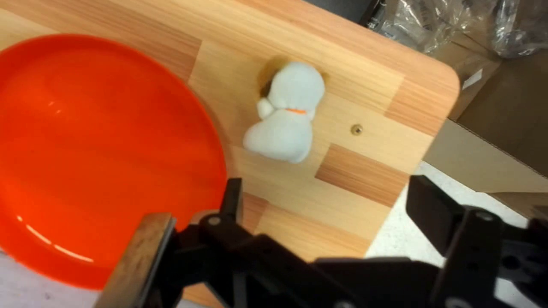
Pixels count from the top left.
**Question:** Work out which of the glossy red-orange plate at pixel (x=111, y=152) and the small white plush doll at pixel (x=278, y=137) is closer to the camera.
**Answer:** Comparing the glossy red-orange plate at pixel (x=111, y=152) with the small white plush doll at pixel (x=278, y=137), the nearer to the camera is the small white plush doll.

